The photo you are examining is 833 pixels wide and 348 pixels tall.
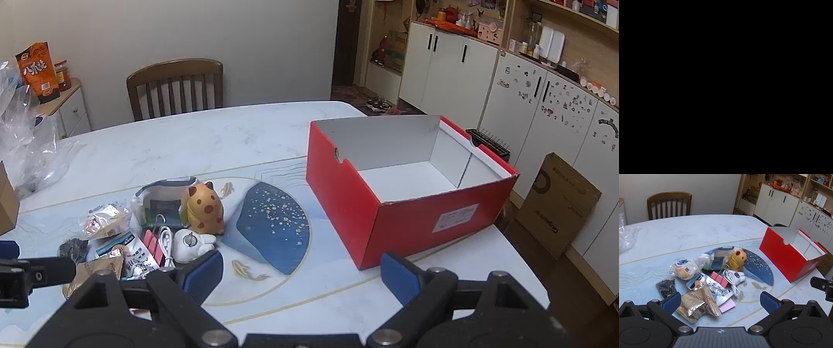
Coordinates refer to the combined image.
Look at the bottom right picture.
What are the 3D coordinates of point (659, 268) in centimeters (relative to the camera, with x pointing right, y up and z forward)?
(-19.9, -2.3, 33.2)

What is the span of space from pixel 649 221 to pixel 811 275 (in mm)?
840

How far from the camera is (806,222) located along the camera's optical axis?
171.3 centimetres

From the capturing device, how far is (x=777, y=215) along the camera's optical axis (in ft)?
7.354

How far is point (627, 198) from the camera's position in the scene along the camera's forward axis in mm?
757

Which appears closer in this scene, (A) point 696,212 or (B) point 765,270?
(B) point 765,270

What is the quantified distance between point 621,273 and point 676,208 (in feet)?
3.417

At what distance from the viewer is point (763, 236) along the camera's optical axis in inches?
24.78

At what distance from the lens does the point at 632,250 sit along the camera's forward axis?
35.9 centimetres

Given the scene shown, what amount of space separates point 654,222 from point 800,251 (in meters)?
0.803

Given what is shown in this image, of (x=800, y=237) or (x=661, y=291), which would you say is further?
(x=800, y=237)

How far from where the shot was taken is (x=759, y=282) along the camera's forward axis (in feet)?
1.221

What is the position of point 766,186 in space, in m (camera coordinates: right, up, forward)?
(0.895, 1.616, 2.215)

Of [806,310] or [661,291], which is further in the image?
[661,291]

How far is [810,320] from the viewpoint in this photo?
56 millimetres

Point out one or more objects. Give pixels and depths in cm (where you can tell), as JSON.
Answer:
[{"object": "table", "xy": [689, 231], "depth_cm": 51.8}, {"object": "yellow spotted toy cat", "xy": [737, 259], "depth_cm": 34.4}, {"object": "small dark packet", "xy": [665, 289], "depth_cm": 25.9}, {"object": "gold foil pouch", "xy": [695, 304], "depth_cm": 23.0}, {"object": "coiled white cable", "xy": [733, 281]}, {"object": "pink binder clip", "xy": [719, 279], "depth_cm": 32.5}]

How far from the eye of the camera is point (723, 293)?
0.974ft

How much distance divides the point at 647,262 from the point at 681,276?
162mm
